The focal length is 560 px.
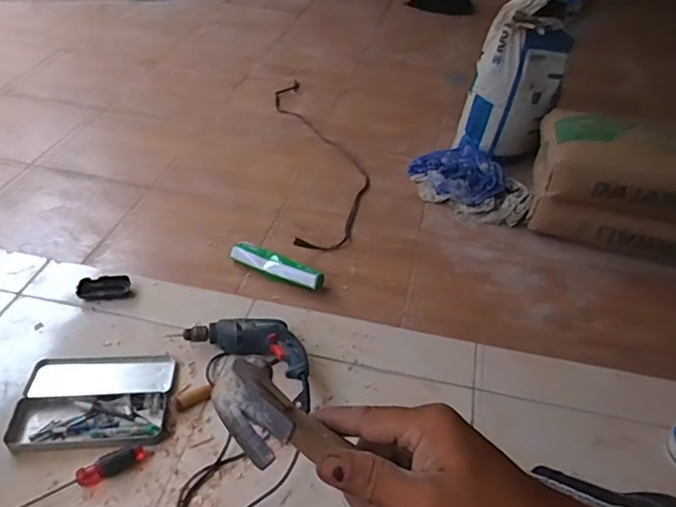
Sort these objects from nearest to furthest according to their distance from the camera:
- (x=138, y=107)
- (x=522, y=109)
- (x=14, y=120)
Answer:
1. (x=522, y=109)
2. (x=14, y=120)
3. (x=138, y=107)

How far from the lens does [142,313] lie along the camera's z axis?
3.976 feet

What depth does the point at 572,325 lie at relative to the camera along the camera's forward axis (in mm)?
1320

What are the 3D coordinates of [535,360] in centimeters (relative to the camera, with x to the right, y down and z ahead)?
(41.0, 22.0, 114.2)

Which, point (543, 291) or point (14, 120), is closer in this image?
point (543, 291)

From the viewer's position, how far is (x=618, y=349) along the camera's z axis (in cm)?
125.6

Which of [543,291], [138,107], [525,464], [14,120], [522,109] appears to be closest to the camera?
[525,464]

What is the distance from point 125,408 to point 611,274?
1.229 metres

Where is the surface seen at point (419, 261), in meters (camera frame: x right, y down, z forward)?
(0.212, 0.021, 1.440)

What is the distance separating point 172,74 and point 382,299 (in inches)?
58.49

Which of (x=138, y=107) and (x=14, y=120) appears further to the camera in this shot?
(x=138, y=107)

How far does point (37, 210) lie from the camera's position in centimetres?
154.4

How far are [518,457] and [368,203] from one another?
2.754ft

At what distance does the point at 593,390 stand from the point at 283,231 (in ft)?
2.771

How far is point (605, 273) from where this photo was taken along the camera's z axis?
1476 mm

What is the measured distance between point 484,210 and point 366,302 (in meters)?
0.514

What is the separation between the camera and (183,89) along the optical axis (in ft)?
7.215

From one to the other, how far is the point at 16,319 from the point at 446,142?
1472mm

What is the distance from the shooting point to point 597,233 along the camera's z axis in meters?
1.480

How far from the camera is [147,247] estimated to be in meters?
1.447

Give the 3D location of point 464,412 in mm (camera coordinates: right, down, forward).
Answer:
(245, 307, 1064)

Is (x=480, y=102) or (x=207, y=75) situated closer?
(x=480, y=102)

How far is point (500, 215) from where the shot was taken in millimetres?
1581
